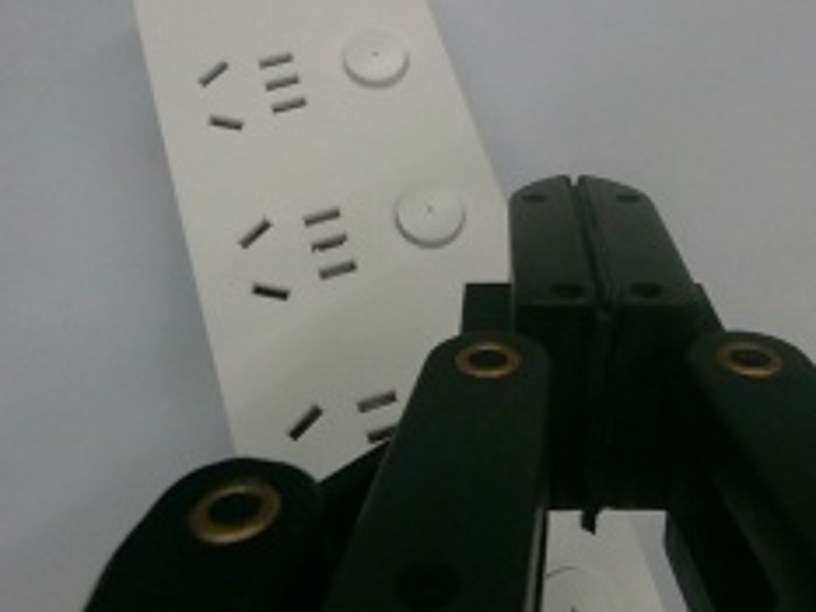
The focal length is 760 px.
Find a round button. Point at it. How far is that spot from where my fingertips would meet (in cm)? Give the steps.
Where the fingertips would meet: pixel (552, 243), depth ≈ 10.8 cm
Round button: pixel (429, 211), depth ≈ 16.9 cm
Ahead = object depth - fingertip depth = 16.9 - 10.8 = 6.1 cm
Right of the fingertips ≈ -2.5 cm
Down from the fingertips ≈ -1.0 cm
Straight-line distance = √(ahead² + right² + down²) = √(6.1² + (-2.5)² + (-1.0)²) = 6.7 cm
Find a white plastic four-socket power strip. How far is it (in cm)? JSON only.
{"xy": [341, 197], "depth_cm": 17.0}
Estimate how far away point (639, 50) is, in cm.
22.9
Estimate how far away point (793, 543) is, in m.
0.057
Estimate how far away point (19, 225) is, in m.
0.192
